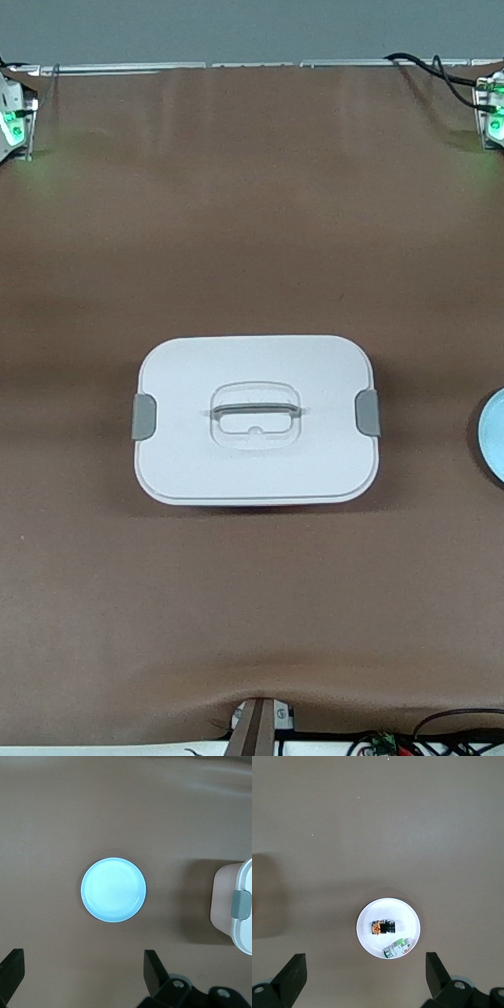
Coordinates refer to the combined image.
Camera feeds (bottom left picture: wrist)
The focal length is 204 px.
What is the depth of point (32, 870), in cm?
58.7
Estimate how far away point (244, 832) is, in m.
0.600
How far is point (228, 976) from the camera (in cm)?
63.2
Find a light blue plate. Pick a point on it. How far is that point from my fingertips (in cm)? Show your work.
Where the fingertips would meet: pixel (83, 961), depth ≈ 16.4 cm
Light blue plate: pixel (113, 890), depth ≈ 59.5 cm
Forward = object depth − fingertip depth = 59.5 − 16.4 = 43.1 cm
Right of the fingertips ≈ 6.0 cm
Down from the fingertips ≈ -4.5 cm
Distance = √(forward² + right² + down²) = √(43.1² + 6.0² + (-4.5)²) = 43.7 cm
